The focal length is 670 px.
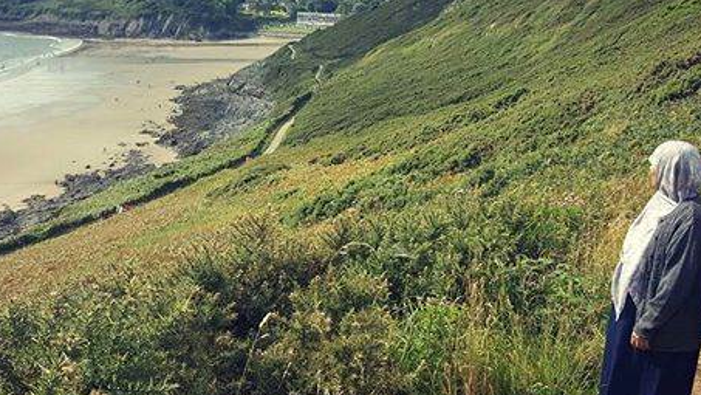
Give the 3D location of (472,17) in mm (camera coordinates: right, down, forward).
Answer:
(14462, -21213, 78789)

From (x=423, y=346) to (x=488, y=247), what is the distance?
1983 mm

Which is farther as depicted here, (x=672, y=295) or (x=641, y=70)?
(x=641, y=70)

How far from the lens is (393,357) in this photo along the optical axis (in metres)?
4.29

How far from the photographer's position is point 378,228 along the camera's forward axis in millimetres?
6713

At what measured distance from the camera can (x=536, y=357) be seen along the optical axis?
454cm

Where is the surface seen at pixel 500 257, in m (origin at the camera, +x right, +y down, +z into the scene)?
(1.39, 0.56, 6.15)

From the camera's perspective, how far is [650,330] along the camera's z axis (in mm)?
4181

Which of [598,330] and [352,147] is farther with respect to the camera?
[352,147]

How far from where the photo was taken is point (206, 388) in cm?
382

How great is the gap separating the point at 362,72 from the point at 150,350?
7192 centimetres

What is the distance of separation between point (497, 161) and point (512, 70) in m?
28.8

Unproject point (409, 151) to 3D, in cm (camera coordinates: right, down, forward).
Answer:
(317, -250, 3590)

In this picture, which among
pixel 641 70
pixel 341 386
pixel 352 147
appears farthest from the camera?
pixel 352 147

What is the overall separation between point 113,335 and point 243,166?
41823 mm

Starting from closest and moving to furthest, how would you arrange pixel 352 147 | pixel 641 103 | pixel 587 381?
pixel 587 381 → pixel 641 103 → pixel 352 147

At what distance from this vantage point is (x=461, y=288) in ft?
18.8

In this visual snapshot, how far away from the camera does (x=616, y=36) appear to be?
45088mm

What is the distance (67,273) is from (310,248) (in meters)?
20.3

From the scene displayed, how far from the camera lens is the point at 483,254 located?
20.2ft

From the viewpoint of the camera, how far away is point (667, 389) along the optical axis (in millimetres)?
4323

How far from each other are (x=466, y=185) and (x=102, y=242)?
17435 mm
